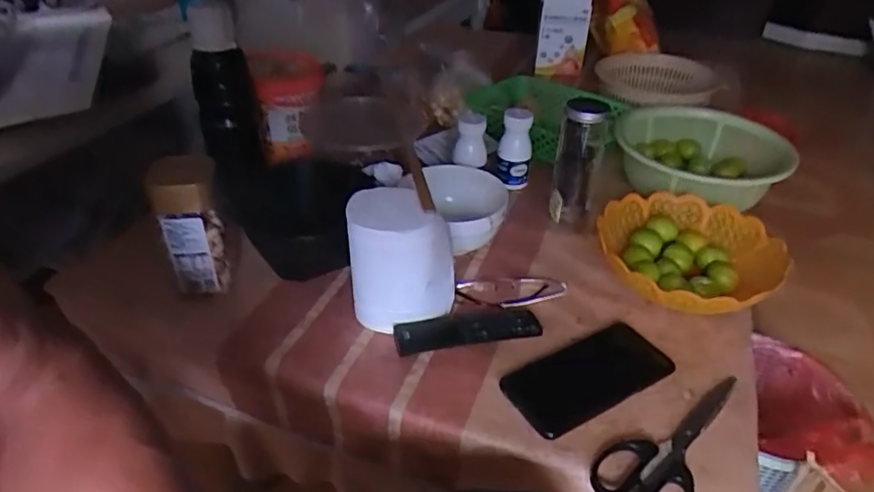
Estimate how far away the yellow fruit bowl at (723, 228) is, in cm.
67.5
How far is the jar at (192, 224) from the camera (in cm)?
61.9
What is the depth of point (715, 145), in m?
0.816
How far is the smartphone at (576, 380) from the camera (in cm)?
56.3
